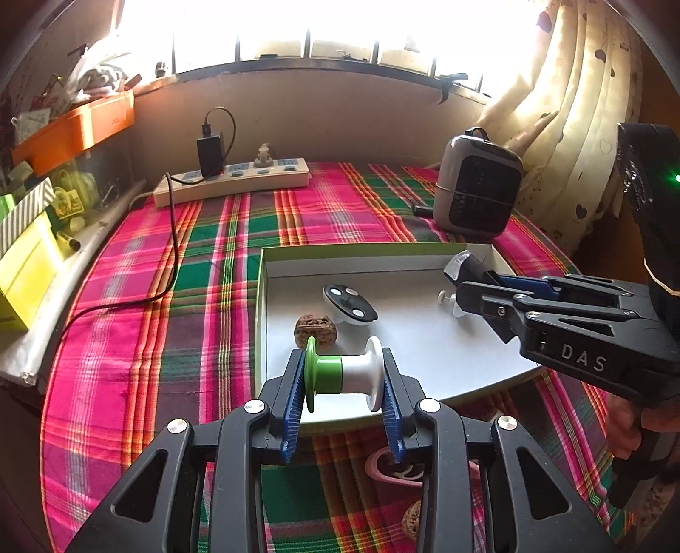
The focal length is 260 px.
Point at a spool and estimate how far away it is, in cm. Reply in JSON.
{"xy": [327, 373], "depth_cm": 10.0}
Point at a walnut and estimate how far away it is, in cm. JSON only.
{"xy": [319, 327], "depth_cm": 17.5}
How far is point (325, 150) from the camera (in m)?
0.50
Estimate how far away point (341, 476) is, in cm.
12.9
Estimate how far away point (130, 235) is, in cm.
27.5
